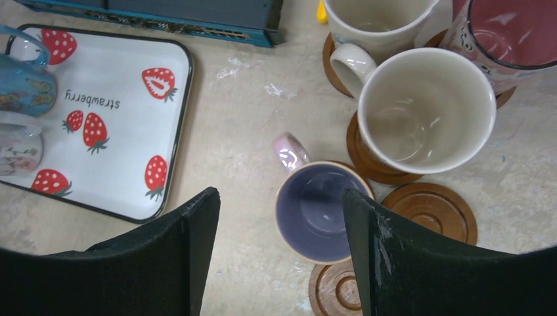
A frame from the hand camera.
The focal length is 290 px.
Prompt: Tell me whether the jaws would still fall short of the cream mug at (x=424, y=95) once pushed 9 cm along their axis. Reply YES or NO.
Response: YES

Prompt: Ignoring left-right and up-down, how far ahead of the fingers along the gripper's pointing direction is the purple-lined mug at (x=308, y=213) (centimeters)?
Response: 8.6 cm more.

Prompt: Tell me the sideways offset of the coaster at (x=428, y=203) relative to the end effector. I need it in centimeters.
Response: My estimate is 16.9 cm right.

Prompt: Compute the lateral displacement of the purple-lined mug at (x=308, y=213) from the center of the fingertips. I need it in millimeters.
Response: About 31 mm right, I think.

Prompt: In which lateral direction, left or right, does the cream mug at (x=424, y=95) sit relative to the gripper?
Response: Easy: right.

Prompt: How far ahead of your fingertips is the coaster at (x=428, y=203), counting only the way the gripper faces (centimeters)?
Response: Something like 8.6 cm.

